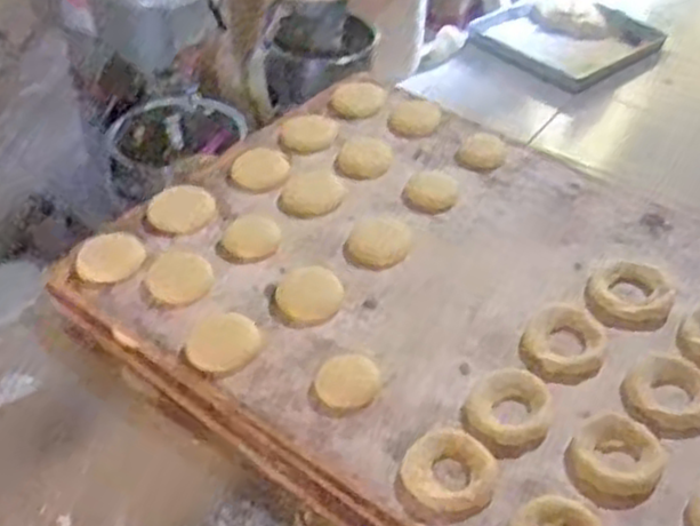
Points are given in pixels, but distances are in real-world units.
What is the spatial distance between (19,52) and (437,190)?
1269mm

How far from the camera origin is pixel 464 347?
68.8cm

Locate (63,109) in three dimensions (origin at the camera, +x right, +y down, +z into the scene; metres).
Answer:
(-0.600, -0.322, 1.908)

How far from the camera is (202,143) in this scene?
2.020 meters

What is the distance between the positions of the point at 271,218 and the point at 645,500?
400 mm

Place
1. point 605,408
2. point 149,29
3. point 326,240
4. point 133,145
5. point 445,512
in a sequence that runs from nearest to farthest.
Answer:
point 445,512 → point 605,408 → point 326,240 → point 149,29 → point 133,145

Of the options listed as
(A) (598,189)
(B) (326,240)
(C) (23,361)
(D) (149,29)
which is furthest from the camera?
(D) (149,29)

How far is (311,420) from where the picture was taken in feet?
2.081

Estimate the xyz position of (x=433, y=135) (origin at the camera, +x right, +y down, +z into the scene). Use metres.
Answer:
(0.085, -0.129, 0.887)

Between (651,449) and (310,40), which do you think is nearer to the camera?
(651,449)

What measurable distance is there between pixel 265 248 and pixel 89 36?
4.015ft

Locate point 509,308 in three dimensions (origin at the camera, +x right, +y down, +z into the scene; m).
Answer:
(0.133, 0.037, 0.713)

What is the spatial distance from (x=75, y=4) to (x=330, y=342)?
1309mm

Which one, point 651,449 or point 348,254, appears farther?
point 348,254

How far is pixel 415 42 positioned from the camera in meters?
2.699

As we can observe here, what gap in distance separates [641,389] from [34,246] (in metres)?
1.686

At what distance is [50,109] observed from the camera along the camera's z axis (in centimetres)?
189.7

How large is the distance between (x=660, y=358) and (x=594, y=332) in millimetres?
56

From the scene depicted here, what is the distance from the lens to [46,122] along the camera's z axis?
1911 mm

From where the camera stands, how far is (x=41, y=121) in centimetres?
190.5

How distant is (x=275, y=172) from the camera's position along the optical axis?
2.725ft

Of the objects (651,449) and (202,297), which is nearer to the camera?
(651,449)

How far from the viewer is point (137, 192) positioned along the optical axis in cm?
203.2
